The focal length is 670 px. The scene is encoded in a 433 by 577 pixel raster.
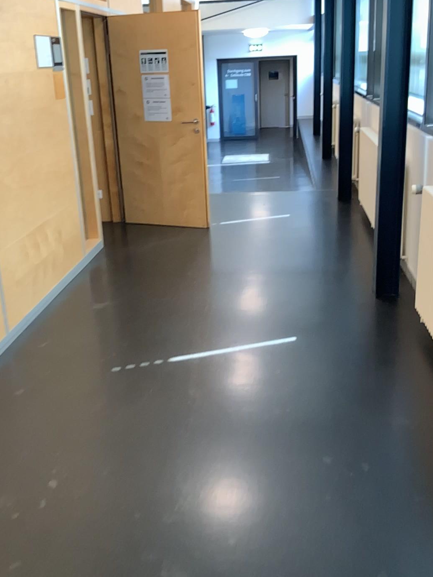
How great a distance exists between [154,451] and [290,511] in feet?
2.26

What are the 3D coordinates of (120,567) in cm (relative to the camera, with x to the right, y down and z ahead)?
(-32, 92, 225)

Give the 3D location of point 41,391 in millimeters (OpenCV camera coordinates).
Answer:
(-889, 524, 3443)

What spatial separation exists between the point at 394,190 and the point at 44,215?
2418mm

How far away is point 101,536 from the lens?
240 cm

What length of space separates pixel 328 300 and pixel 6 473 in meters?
2.42

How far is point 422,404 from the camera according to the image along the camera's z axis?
3.14 m

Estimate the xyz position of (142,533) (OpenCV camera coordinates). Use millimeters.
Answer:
(-261, 864, 2404)

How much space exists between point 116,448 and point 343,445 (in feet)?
3.19

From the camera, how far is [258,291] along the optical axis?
4.70 metres

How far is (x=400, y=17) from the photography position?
13.0 feet

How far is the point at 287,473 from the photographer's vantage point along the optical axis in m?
2.70

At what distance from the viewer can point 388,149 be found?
4206mm

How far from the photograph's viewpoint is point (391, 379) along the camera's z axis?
340 centimetres

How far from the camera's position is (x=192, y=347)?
3.88m

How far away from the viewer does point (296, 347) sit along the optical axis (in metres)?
3.82
